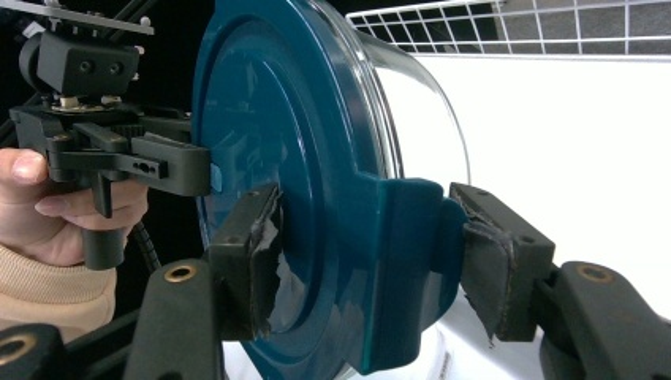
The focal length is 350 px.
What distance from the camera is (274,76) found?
0.317ft

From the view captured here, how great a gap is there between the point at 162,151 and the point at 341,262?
0.383ft

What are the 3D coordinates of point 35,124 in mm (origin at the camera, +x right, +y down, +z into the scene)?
(-158, -34, 180)

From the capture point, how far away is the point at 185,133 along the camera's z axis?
8.88 inches

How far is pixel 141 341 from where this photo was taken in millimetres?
46

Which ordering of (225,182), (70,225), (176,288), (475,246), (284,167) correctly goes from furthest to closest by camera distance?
(70,225) → (225,182) → (284,167) → (475,246) → (176,288)

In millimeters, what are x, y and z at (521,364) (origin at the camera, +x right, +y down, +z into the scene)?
(177, 167, 324)

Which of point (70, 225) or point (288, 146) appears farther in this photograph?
point (70, 225)

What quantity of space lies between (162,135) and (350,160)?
193mm

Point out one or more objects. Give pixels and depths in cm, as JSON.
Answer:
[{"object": "container", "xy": [277, 119], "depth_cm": 9.8}, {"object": "lid", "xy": [284, 157], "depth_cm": 9.6}]

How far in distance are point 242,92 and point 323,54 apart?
0.184 feet

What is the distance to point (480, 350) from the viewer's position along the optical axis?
0.350 meters

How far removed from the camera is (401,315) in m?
0.076

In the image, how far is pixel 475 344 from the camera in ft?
1.166

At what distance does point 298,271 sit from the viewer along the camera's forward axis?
9.5 cm

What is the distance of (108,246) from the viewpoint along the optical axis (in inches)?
9.76

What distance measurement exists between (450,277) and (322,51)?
0.062m

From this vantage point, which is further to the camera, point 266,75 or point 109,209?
point 109,209
